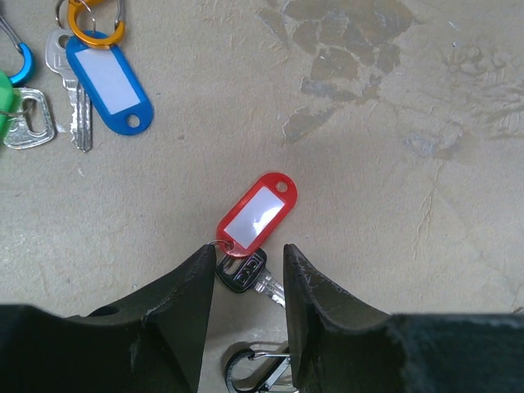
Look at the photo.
(1) If the left side of the image is trimmed away right up to the gripper, is the blue hook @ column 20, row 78 removed?
Solution: yes
(2) When shrinking the frame from the right edge only, which survives the crop longest, the blue hook or the red-tagged key @ column 251, row 220?
Solution: the blue hook
(3) If the robot grabbed at the view's centre and missed the orange clip, which way should the next attempt move, right or left?
Solution: left
(4) From the camera's view, is it false that the orange clip is to the left of the gripper?
Solution: no
